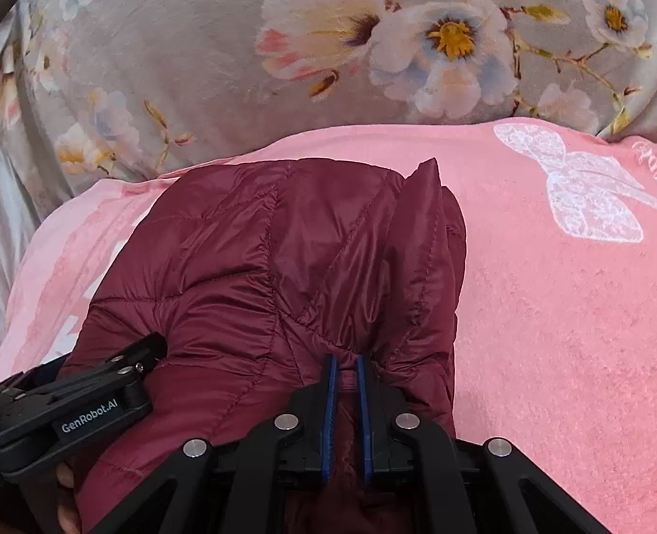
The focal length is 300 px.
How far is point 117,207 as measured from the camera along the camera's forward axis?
46.3cm

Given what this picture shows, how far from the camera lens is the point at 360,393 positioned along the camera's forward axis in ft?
0.285

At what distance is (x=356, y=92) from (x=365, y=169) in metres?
0.299

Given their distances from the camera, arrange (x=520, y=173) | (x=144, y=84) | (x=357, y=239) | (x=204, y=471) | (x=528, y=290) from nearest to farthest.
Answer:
(x=204, y=471) → (x=357, y=239) → (x=528, y=290) → (x=520, y=173) → (x=144, y=84)

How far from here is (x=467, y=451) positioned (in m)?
0.061

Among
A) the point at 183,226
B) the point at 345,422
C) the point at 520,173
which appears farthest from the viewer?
the point at 520,173

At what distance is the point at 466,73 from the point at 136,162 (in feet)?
1.986

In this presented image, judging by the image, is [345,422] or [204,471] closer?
[204,471]

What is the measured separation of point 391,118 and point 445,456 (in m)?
0.457

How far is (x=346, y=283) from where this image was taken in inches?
4.77

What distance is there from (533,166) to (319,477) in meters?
0.366

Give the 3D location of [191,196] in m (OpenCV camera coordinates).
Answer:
(-0.101, -0.053, 0.201)

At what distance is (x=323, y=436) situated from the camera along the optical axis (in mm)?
69

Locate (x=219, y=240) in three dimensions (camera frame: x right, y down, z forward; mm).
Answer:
(-60, -15, 157)

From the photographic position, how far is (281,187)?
17.0 centimetres

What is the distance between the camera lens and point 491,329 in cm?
14.9

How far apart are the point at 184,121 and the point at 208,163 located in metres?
0.094

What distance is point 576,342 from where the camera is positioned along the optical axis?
12.1 centimetres

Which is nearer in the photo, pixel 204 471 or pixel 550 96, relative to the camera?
pixel 204 471

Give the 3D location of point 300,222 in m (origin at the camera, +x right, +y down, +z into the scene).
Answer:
(-0.013, -0.021, 0.142)

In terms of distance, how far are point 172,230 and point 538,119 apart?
0.511m

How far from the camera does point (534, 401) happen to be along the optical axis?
10.7cm
